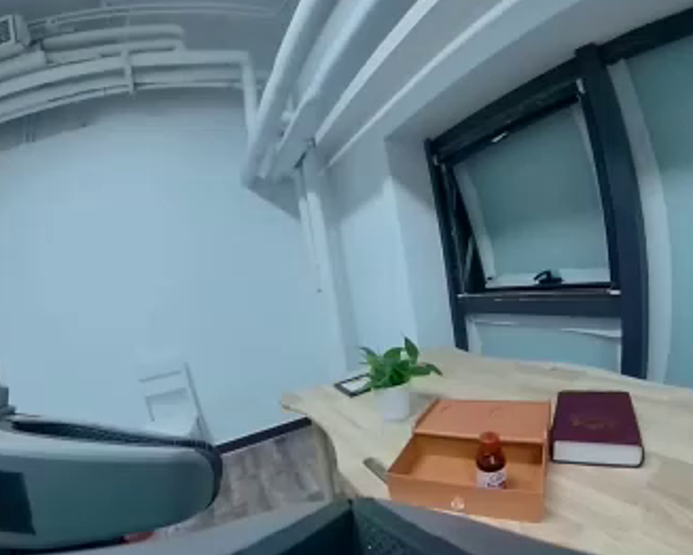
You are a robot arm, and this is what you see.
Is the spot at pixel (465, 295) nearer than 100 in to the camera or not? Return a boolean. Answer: true
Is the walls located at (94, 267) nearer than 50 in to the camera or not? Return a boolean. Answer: false
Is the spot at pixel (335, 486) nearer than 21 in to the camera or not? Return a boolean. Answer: false
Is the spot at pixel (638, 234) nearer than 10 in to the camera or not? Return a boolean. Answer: false
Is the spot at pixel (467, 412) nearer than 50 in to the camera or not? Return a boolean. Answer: true
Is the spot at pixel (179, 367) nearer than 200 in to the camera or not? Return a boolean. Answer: true
